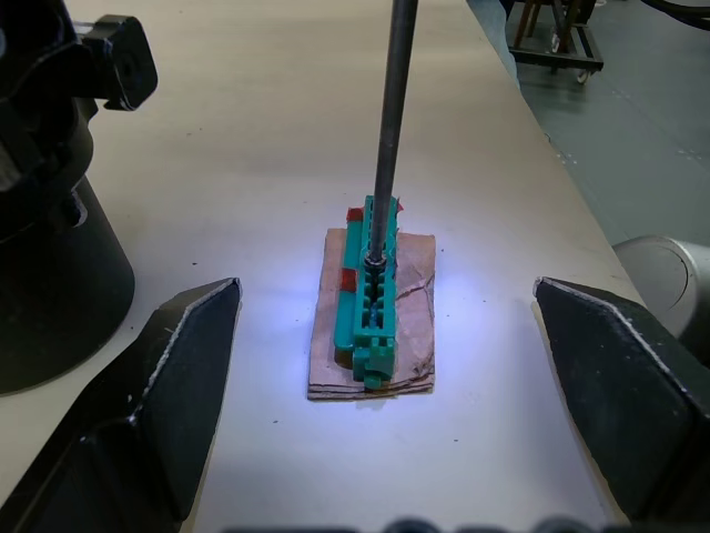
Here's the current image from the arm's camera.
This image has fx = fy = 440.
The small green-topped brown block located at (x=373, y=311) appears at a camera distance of 9 centimetres.
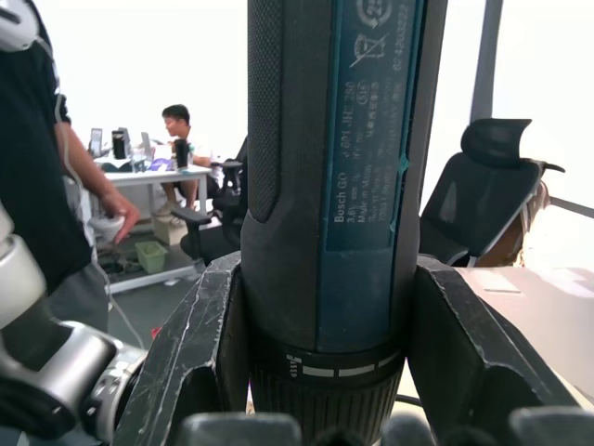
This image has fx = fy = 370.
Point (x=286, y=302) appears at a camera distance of 7 centimetres.
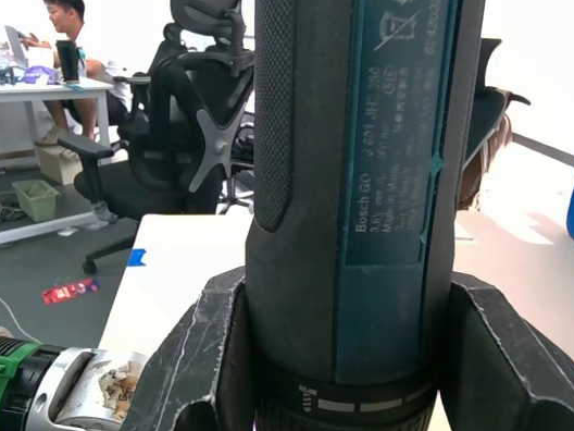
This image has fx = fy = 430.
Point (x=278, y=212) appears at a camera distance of 6 centimetres.
